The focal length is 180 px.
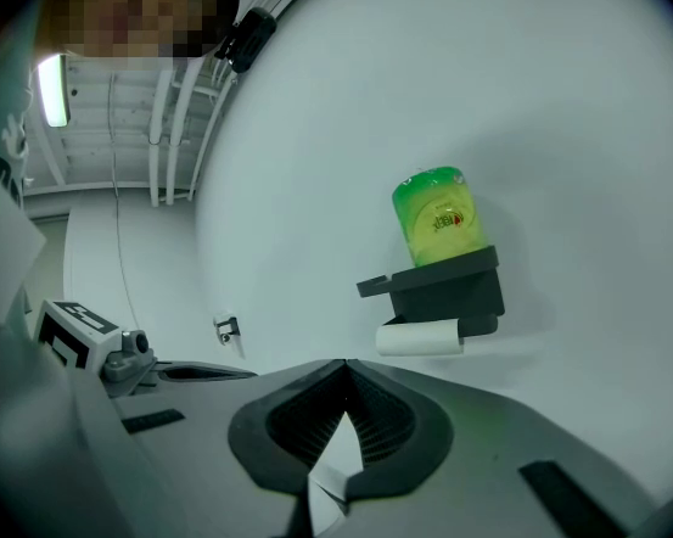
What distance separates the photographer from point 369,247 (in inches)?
13.19

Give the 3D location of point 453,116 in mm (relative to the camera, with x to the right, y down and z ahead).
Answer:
(183, -242, 204)

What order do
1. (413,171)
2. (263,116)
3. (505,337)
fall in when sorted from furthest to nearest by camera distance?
1. (263,116)
2. (413,171)
3. (505,337)

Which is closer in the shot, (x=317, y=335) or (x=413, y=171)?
(x=413, y=171)

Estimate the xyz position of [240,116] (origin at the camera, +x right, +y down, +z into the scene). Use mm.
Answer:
(-543, -848, 769)

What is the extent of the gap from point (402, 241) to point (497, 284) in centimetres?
15.8

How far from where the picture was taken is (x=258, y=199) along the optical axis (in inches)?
23.67

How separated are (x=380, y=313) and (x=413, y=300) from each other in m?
0.071

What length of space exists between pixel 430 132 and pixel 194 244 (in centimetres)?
209.5

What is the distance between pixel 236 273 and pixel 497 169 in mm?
945

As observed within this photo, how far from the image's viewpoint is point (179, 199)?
1.560 meters

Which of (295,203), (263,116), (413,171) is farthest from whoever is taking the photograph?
(263,116)

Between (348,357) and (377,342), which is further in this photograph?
(348,357)

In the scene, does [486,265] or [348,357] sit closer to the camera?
[486,265]

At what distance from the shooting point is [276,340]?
599 millimetres

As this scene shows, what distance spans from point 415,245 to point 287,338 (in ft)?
1.629

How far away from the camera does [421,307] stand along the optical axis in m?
0.275

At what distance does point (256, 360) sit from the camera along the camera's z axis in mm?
773

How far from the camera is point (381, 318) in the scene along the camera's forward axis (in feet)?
1.073

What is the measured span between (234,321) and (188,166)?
62.07 inches

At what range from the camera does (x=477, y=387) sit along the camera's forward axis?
0.213 meters

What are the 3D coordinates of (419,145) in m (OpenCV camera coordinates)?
(0.136, -0.205, 0.250)

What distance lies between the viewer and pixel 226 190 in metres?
0.854
